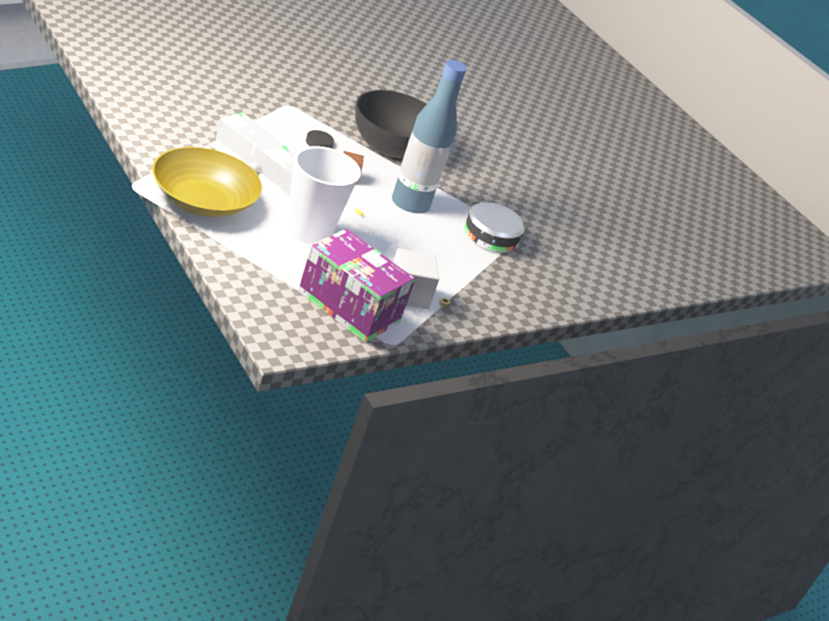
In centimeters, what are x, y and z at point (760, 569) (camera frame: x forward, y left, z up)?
(209.4, -58.3, -43.7)

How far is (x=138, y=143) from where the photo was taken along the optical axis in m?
1.766

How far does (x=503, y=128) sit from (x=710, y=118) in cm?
46.1

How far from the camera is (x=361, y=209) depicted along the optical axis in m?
1.795

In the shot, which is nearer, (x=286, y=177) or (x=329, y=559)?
(x=329, y=559)

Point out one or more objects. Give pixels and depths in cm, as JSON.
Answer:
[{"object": "bowl", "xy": [388, 117], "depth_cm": 198.5}]

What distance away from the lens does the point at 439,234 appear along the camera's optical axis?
179.9cm

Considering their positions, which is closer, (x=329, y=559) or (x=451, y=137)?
(x=329, y=559)

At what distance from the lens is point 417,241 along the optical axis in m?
1.770

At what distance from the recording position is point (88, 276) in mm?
2501

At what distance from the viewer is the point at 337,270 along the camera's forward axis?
1.543 m

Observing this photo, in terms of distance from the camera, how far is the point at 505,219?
5.957 ft

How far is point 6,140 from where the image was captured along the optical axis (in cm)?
278.8

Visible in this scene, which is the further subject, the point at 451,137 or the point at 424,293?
the point at 451,137

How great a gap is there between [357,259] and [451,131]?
296 mm

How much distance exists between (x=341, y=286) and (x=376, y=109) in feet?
1.691

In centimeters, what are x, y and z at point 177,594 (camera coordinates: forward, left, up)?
(195.9, 37.3, -44.8)

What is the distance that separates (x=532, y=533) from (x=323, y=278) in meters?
0.420
